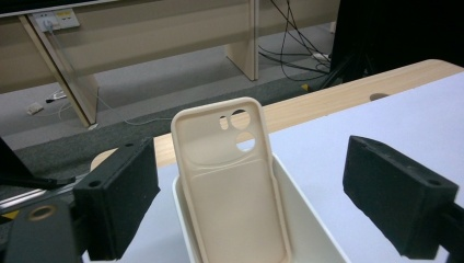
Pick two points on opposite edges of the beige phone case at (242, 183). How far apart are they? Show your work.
Physical size ≈ 8.4 cm
Edge pixels: (186, 196), (274, 177)
Apparent size = √((274 − 186)² + (196 − 177)²) = 90 px
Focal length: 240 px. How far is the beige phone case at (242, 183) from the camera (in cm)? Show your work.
Depth = focal length × physical size ÷ apparent size = 240 × 8.4 ÷ 90 = 22.4 cm
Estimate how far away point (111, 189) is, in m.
0.07
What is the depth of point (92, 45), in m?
1.40
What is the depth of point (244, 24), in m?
1.60
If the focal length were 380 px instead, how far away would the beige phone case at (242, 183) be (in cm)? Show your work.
Depth = focal length × physical size ÷ apparent size = 380 × 8.4 ÷ 90 = 35.5 cm
